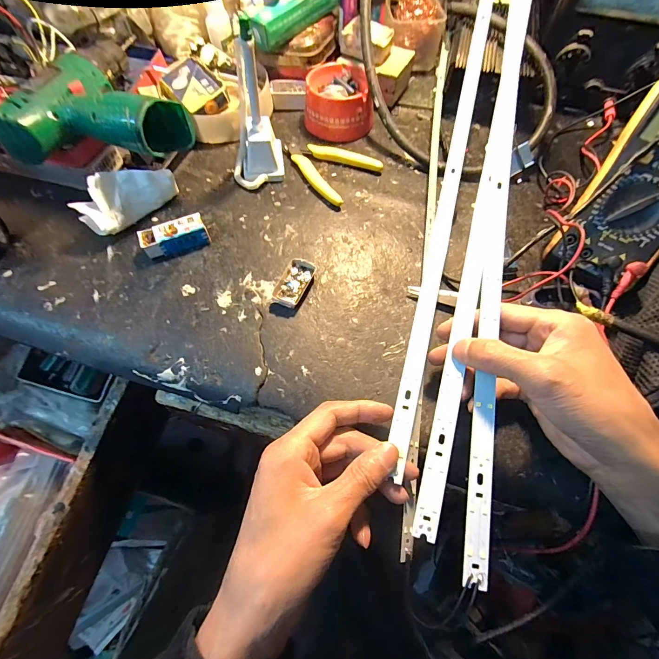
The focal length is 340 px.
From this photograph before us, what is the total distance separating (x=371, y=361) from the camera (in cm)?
29.8

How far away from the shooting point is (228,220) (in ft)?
1.19

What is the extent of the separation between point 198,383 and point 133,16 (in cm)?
45.4

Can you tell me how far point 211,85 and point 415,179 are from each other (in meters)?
0.26

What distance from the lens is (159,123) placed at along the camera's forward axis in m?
0.31

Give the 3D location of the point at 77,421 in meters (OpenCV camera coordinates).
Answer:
(-0.272, 0.100, 0.372)

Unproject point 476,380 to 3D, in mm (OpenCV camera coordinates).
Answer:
(106, 37, 242)

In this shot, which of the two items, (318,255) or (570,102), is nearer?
(318,255)

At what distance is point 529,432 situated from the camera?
0.878 ft

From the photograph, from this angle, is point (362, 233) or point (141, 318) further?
point (362, 233)

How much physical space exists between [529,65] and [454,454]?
45.1 centimetres

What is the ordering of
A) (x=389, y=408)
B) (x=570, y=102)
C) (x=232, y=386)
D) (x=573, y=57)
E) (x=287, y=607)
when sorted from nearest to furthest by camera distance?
1. (x=287, y=607)
2. (x=389, y=408)
3. (x=232, y=386)
4. (x=573, y=57)
5. (x=570, y=102)

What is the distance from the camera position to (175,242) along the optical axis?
0.33 m

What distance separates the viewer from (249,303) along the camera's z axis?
317mm

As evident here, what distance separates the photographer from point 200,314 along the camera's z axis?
315 millimetres

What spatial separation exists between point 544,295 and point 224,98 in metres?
0.41

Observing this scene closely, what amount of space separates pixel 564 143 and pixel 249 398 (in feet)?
1.61

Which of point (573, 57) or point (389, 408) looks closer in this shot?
point (389, 408)

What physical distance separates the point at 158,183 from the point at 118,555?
0.74 m

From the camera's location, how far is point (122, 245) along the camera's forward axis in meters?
0.35

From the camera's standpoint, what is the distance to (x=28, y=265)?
1.130ft

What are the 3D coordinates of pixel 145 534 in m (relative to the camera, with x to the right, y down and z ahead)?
(-0.362, 0.406, 0.674)

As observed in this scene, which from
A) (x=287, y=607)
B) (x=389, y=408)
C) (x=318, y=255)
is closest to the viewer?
(x=287, y=607)
